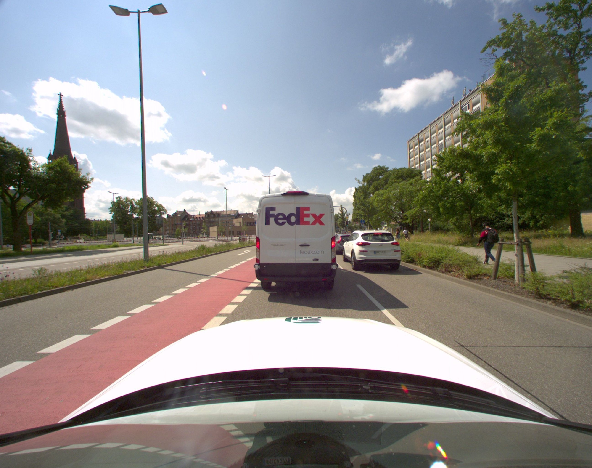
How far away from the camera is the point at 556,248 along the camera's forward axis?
34.1 ft

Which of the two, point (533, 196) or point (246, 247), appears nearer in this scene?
point (533, 196)

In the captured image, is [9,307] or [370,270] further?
[370,270]

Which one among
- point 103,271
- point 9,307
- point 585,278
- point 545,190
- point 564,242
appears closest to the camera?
point 585,278

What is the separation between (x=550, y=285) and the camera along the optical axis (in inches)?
173

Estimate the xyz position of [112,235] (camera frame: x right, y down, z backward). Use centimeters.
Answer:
(-5279, 67, -6212)

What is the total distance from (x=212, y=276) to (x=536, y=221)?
31853 millimetres

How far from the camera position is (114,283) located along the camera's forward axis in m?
6.92

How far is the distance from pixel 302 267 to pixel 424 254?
6203 millimetres

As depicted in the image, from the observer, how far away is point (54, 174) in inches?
877

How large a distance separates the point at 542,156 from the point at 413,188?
2510 cm

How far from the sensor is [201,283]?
23.1ft

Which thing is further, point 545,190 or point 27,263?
point 27,263

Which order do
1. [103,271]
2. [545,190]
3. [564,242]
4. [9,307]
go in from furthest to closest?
1. [545,190]
2. [564,242]
3. [103,271]
4. [9,307]

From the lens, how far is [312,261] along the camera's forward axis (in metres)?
5.21

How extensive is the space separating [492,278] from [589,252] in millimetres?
7118

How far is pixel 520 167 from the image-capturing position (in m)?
5.31

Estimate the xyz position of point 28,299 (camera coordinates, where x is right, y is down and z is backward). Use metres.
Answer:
(-6.42, 1.56, -5.23)

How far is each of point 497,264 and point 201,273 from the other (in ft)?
33.4

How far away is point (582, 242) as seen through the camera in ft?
32.9

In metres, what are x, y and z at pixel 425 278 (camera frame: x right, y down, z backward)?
(4.12, 1.48, -7.26)

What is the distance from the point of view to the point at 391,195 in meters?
29.7

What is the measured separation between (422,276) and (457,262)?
1306 mm
